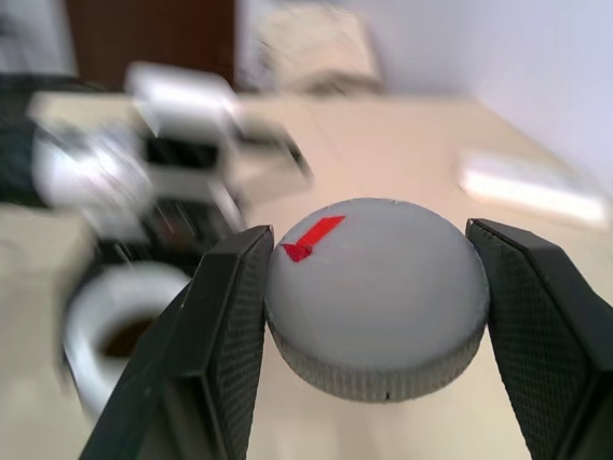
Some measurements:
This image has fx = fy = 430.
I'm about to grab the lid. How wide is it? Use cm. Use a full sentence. The real-world width of the lid is close to 4.4 cm.
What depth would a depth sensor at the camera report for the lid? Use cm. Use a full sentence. The lid is at a depth of 8.5 cm.
